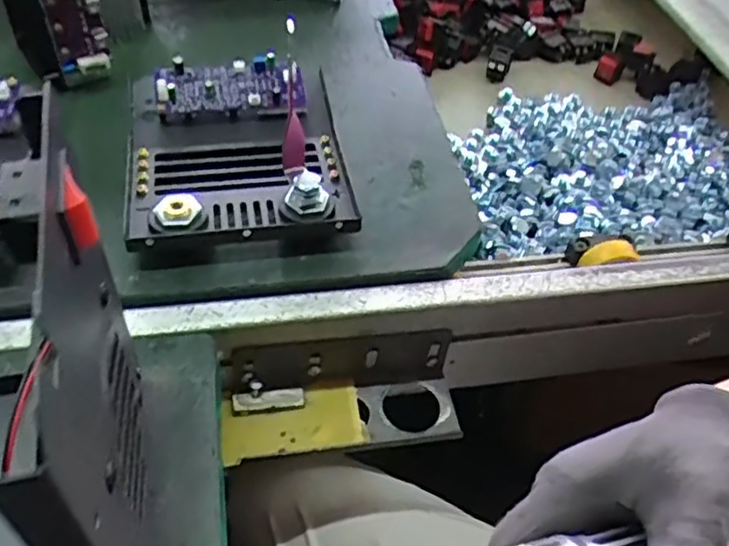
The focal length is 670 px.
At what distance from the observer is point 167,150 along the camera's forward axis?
0.510 m

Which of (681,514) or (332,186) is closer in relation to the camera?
(681,514)

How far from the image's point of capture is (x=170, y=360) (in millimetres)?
399

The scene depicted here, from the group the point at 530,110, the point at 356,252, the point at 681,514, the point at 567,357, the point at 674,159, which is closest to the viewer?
the point at 681,514

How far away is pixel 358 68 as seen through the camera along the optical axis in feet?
2.052

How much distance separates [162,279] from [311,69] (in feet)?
0.755

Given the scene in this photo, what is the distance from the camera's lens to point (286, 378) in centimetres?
47.0

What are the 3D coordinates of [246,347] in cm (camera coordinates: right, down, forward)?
(-7.7, 4.9, 43.8)

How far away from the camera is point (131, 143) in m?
0.495

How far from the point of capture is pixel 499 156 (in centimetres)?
65.7

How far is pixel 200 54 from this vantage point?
64.2cm

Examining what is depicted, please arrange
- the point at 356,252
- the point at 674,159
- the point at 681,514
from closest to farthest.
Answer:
the point at 681,514 → the point at 356,252 → the point at 674,159

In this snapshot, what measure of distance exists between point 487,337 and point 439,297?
0.194ft

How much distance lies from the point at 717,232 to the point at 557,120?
0.207 metres

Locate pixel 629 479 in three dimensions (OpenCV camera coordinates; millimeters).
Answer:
(104, 81, 265)

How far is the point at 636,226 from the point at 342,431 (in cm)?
31.8

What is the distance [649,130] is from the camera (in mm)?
704

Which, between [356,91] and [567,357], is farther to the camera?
[356,91]

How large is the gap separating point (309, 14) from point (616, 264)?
0.397 metres

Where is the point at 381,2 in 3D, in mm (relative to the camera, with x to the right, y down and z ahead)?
(18, -290, 721)

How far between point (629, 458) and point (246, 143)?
0.363 metres

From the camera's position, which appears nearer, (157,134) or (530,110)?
(157,134)

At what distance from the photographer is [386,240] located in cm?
46.5
